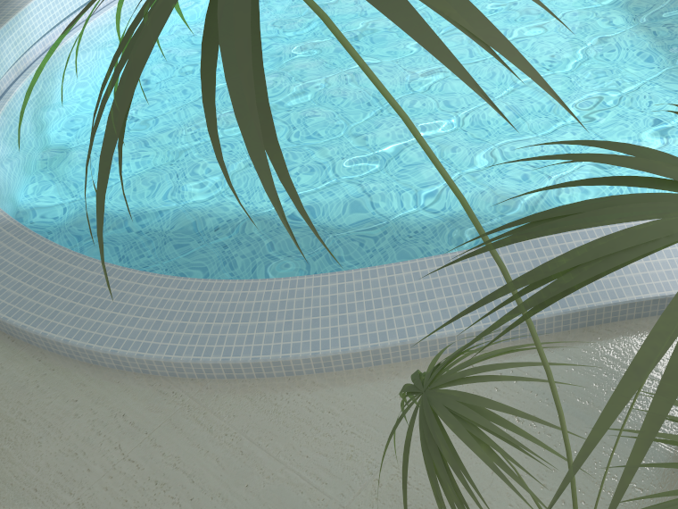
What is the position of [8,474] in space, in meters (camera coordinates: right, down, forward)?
(-0.93, 0.62, 2.29)

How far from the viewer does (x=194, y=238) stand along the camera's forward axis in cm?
337

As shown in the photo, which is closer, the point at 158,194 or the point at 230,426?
the point at 230,426

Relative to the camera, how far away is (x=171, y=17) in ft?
16.7

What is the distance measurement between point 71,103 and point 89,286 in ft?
6.71

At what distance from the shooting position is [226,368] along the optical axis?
7.83 feet

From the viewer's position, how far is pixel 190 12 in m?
5.10

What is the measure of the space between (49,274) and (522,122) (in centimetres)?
215

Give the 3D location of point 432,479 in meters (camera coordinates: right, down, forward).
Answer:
(0.15, 0.36, 1.27)

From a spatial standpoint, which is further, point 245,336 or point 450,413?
point 245,336

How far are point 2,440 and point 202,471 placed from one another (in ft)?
2.12

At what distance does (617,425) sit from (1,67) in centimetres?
385

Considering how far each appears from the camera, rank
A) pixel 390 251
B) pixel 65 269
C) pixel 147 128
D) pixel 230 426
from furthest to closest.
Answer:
pixel 147 128
pixel 390 251
pixel 65 269
pixel 230 426

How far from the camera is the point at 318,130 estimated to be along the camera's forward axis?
12.6 feet

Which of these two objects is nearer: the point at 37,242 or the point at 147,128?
the point at 37,242

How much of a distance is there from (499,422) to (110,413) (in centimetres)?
148

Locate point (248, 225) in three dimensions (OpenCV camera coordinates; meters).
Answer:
(-0.38, -0.12, 3.38)

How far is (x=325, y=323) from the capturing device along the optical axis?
2.42 meters

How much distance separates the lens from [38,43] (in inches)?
195

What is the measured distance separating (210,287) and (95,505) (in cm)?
76

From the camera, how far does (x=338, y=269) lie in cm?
309

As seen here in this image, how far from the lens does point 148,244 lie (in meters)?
3.39

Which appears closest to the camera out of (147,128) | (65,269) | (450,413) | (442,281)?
(450,413)
